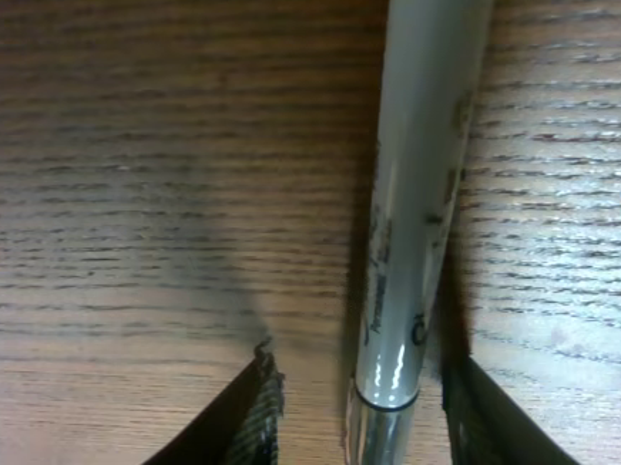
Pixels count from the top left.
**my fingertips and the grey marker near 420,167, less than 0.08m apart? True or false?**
true

